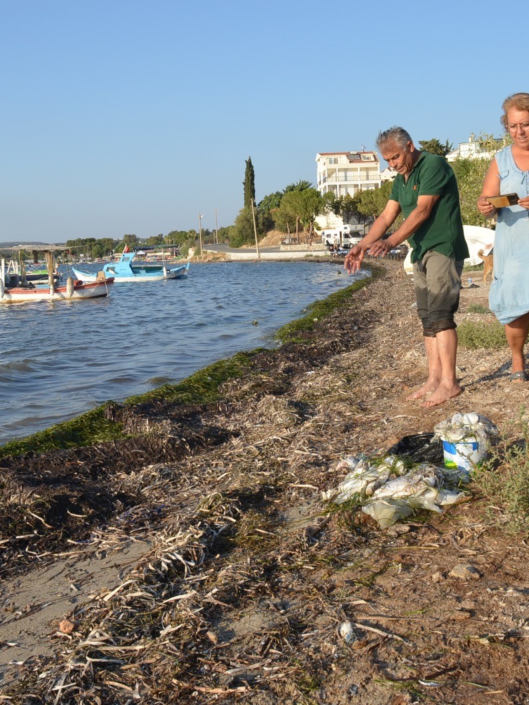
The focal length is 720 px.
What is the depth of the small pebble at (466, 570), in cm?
290.8
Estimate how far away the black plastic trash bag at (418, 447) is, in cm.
418.8
